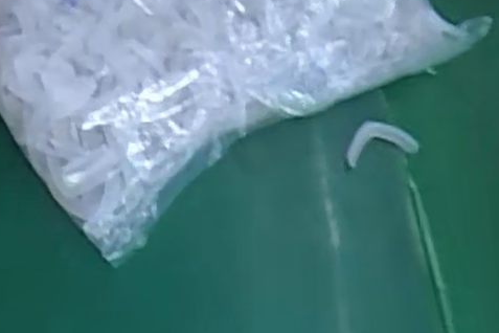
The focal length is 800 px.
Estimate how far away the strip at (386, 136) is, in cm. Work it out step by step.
Endpoints: (345, 159), (418, 142)
Actual span ≈ 4.5 cm
Span in the image = √((418 − 345)² + (159 − 142)²) = 75 px
Distance from the camera = focal length × actual span ÷ span in the image = 800 × 4.5 ÷ 75 = 48.0 cm
